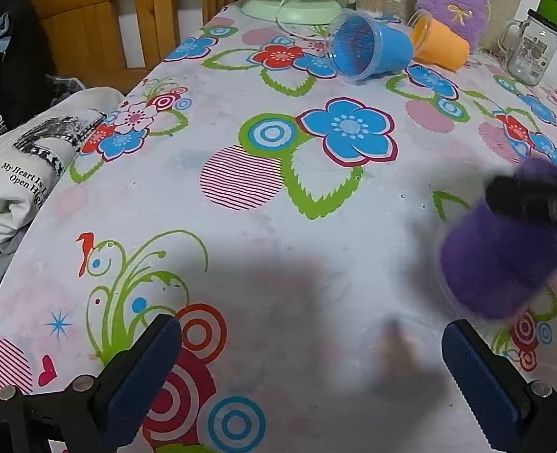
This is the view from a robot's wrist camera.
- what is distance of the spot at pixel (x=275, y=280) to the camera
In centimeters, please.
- It's roughly 17.0 centimeters from the lens.
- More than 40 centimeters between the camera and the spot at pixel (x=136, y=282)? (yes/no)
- no
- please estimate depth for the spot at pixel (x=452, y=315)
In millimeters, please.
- It's 159 millimeters away.
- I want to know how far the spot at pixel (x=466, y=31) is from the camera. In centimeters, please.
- Around 39.3 centimeters.
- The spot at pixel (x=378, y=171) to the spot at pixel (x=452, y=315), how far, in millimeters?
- Looks like 117 millimeters.
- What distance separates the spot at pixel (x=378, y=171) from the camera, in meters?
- Somewhere near 0.224 meters.
